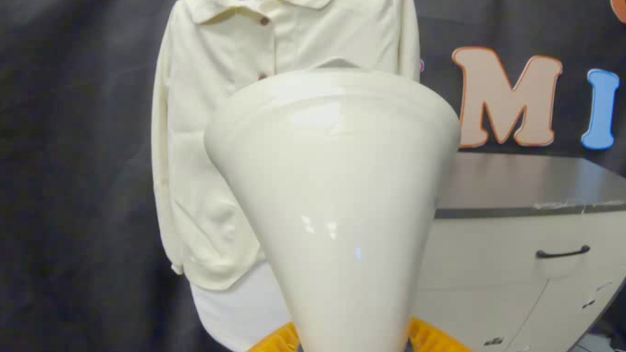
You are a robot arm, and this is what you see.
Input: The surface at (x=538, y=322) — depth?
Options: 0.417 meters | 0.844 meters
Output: 0.417 meters
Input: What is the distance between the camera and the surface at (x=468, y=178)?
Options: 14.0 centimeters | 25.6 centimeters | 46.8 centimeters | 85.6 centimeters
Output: 46.8 centimeters
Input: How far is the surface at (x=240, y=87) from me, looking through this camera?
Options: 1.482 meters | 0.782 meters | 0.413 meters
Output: 0.413 meters
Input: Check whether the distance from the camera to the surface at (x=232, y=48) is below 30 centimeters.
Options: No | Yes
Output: No
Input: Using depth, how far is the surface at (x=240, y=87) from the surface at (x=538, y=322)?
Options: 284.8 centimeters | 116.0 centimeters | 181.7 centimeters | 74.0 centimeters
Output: 74.0 centimeters
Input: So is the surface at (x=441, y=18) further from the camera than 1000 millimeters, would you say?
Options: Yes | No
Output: No
